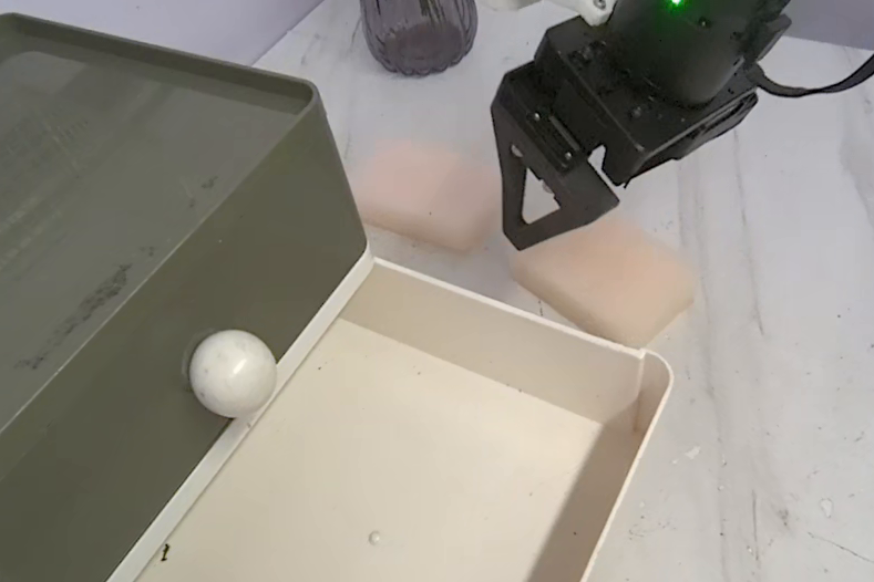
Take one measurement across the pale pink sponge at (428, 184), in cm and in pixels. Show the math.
True size ≈ 7.2 cm
Edge pixels: (411, 238), (441, 148)
Size in pixels = sqrt((441 - 411)^2 + (238 - 148)^2) = 95 px
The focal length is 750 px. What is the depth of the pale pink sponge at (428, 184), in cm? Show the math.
Depth = focal length * true size / size in pixels = 750 * 7.2 / 95 = 56.8 cm
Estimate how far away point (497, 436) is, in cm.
35.7
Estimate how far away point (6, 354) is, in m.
0.237
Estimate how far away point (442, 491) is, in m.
0.343
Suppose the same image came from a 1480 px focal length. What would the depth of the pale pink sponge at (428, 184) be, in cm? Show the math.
Depth = focal length * true size / size in pixels = 1480 * 7.2 / 95 = 112.2 cm
